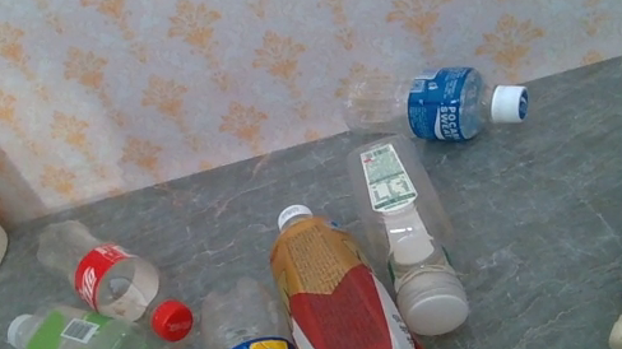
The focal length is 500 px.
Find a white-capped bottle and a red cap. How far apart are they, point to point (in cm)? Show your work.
White-capped bottle: at (444, 105), depth ≈ 42.0 cm
Red cap: at (171, 321), depth ≈ 38.0 cm
Difference across the image ≈ 28.3 cm
Depth difference = 42.0 - 38.0 = 4.0 cm
Total distance = sqrt(difference across the image^2 + depth difference^2) = sqrt(28.3^2 + 4.0^2) = 28.6 cm
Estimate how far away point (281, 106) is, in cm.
55.8
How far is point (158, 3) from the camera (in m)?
0.501
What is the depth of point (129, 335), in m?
0.372
